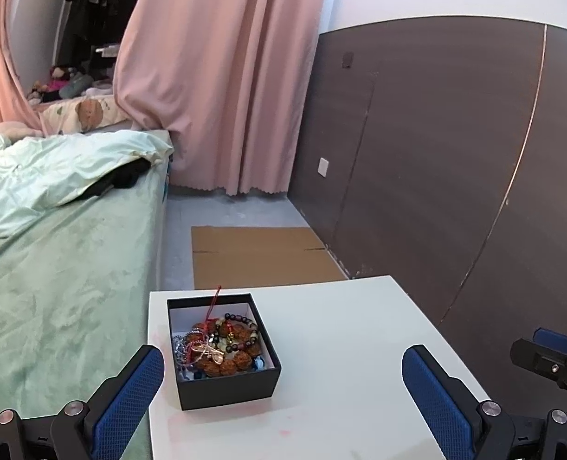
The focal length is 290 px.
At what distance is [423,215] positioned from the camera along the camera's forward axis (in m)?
0.872

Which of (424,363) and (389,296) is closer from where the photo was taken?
(424,363)

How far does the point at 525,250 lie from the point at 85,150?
1.300 metres

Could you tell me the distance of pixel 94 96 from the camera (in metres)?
1.345

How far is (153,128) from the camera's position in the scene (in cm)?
142.5

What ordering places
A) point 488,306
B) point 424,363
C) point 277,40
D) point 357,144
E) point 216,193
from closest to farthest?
point 424,363 → point 488,306 → point 357,144 → point 277,40 → point 216,193

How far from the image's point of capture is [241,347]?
11.08 inches

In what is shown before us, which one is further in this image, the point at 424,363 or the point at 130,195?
the point at 130,195

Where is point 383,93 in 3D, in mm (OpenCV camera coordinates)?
(411, -579, 1050)

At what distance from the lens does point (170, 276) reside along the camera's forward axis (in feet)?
3.562

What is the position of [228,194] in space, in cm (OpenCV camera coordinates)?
(-33.9, -22.6, 176.4)

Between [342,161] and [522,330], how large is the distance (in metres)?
1.083

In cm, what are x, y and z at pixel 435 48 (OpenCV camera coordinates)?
(52.7, -65.9, 75.2)

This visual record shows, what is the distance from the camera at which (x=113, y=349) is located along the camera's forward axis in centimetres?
28.6

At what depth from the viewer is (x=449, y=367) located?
1.123ft

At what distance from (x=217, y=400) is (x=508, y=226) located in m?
0.754

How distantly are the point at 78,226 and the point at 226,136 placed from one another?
123.9 centimetres

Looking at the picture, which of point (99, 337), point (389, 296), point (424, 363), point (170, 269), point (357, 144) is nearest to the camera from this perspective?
point (424, 363)

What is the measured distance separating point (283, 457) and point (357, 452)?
8.0cm

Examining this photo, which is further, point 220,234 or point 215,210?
point 215,210

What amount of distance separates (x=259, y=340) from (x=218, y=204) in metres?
1.516

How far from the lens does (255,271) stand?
121.3 centimetres

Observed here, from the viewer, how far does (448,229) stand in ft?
2.538
